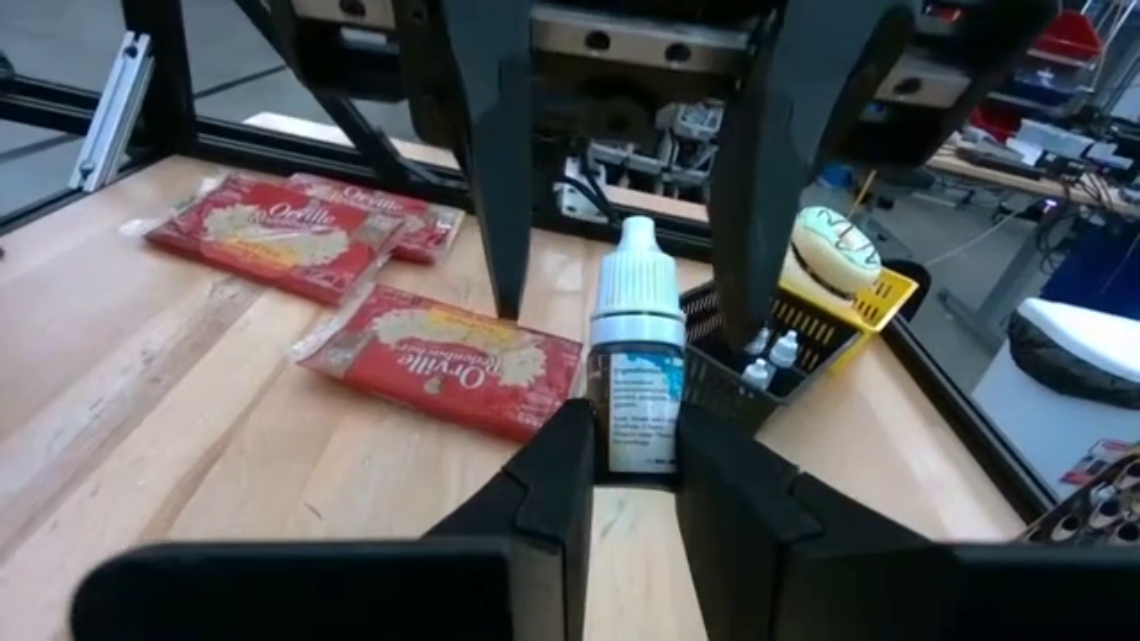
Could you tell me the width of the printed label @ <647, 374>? The estimated width of the printed label @ <647, 374> is 1.1cm.
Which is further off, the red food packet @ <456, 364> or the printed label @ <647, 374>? Of the red food packet @ <456, 364> and the printed label @ <647, 374>, the more remote from the camera is the red food packet.
